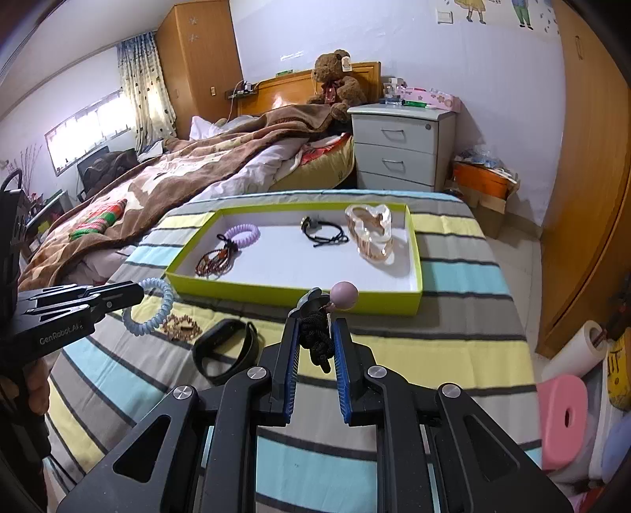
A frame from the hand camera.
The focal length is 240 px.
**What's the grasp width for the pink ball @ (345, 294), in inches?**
0.6 inches

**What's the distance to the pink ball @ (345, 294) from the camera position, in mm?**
123 millimetres

